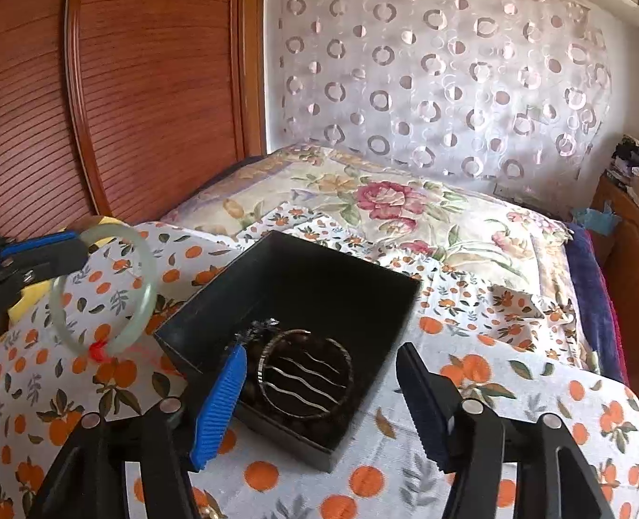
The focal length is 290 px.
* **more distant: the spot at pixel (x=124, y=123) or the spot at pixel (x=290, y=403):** the spot at pixel (x=124, y=123)
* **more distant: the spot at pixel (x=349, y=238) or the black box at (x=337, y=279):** the spot at pixel (x=349, y=238)
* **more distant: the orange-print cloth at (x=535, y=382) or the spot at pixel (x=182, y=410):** the orange-print cloth at (x=535, y=382)
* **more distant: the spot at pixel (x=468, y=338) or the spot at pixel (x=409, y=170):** the spot at pixel (x=409, y=170)
